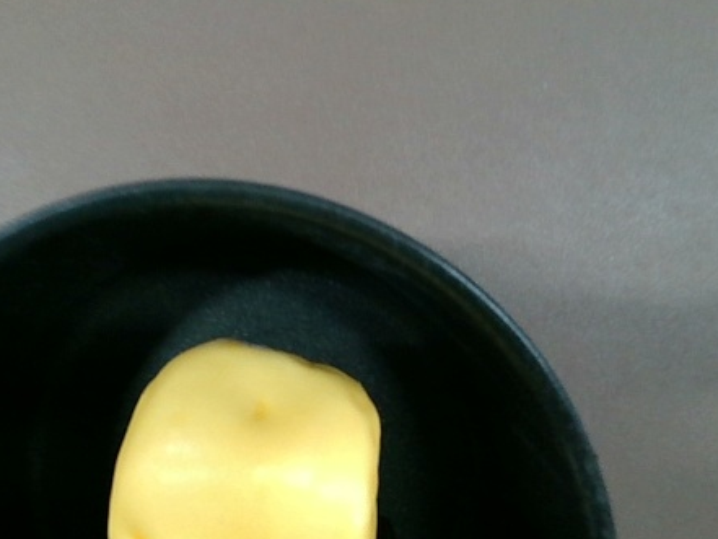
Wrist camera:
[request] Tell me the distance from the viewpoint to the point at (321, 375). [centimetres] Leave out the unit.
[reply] 13.5
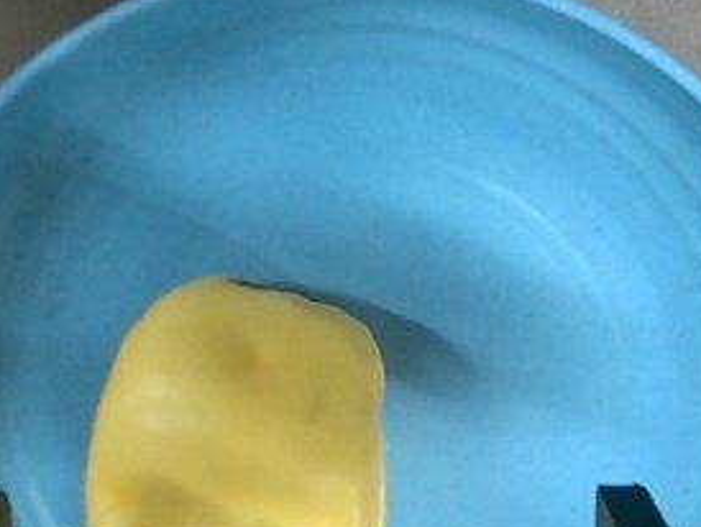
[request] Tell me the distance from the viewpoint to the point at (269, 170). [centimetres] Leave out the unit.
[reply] 19.7
